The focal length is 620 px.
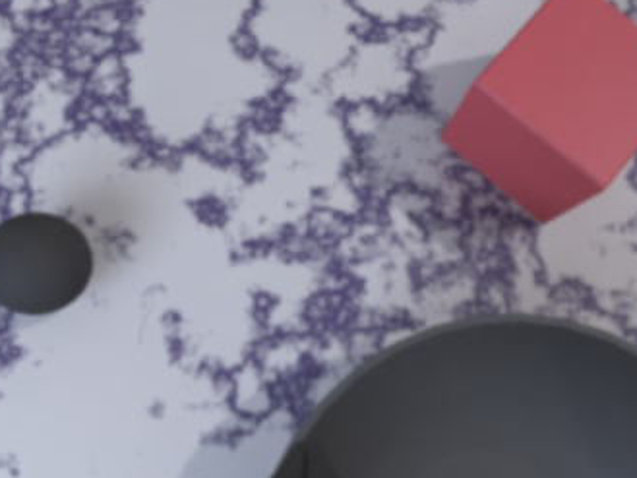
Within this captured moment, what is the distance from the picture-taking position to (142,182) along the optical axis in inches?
10.73

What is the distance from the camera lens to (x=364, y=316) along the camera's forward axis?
0.864 feet

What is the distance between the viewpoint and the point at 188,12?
0.288m

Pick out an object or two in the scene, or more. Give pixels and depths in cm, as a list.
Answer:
- block (566, 103): 21.9 cm
- ball (35, 264): 22.7 cm

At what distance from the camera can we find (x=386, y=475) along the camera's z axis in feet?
0.806

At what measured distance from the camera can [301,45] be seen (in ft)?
0.940

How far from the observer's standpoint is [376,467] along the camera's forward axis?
0.796 ft

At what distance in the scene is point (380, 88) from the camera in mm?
283

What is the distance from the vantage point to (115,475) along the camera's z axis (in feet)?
0.820
